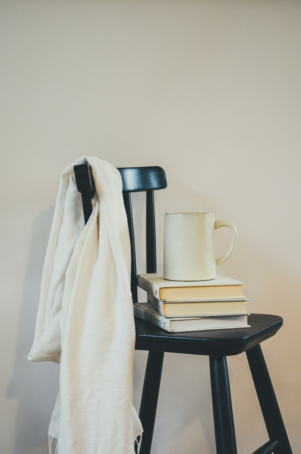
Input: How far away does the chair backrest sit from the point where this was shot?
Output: 993mm
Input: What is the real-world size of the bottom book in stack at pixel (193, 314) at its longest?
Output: 189mm
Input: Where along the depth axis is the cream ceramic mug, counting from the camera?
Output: 843mm
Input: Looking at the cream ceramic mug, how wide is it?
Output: 118mm
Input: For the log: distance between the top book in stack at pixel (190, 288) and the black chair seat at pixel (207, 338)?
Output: 91mm
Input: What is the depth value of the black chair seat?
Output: 736mm
